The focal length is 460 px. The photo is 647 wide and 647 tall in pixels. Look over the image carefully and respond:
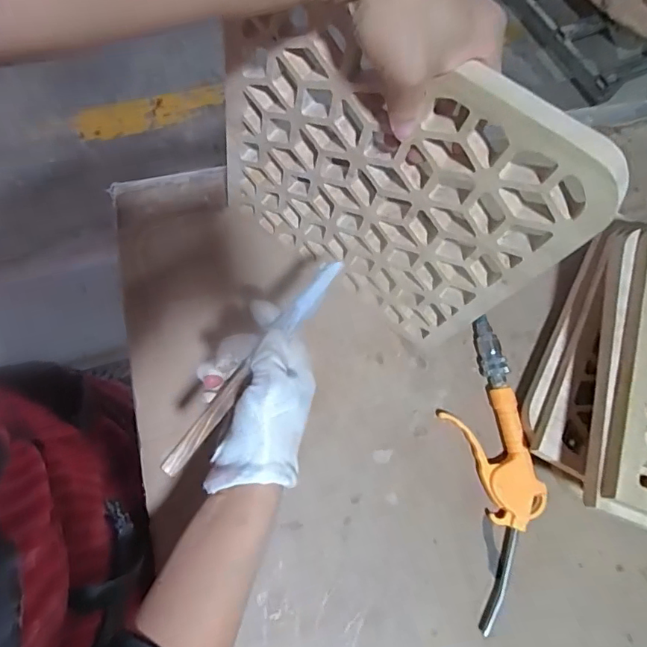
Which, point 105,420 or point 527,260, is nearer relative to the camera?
point 527,260

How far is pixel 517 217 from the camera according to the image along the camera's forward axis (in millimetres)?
308

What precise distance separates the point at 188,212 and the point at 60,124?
156.6cm

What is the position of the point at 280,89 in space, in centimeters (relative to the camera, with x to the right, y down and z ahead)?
(-3.4, -17.9, 34.3)

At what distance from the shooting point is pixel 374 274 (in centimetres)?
47.5

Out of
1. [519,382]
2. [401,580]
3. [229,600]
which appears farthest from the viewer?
[519,382]

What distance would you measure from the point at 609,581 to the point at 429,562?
0.602ft

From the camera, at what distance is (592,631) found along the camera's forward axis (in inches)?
19.17

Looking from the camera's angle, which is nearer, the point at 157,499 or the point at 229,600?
the point at 229,600

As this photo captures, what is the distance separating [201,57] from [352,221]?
1789 millimetres

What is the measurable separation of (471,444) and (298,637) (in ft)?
0.809

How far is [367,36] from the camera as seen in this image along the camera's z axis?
0.767ft

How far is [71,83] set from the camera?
174.2 centimetres

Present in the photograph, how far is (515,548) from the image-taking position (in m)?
0.489

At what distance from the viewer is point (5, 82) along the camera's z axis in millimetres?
1666

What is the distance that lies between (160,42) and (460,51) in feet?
6.422

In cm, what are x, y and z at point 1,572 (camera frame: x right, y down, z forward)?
(-14.0, 10.7, 19.7)

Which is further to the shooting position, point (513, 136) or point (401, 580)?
point (401, 580)

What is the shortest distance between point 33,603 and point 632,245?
0.563 meters

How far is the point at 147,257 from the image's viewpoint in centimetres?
52.1

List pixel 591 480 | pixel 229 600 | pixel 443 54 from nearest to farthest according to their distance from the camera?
pixel 443 54 → pixel 229 600 → pixel 591 480

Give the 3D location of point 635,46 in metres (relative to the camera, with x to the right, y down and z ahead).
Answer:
(1.359, -1.221, 2.077)

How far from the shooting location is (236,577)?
0.973 feet
